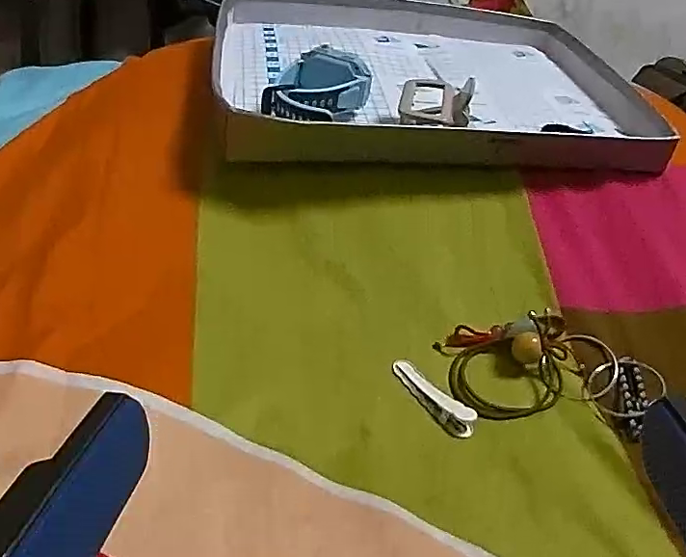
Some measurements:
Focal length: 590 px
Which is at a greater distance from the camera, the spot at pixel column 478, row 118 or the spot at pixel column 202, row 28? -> the spot at pixel column 202, row 28
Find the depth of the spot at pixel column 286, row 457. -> 10.1 in
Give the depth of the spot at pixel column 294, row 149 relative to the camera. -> 14.0 in
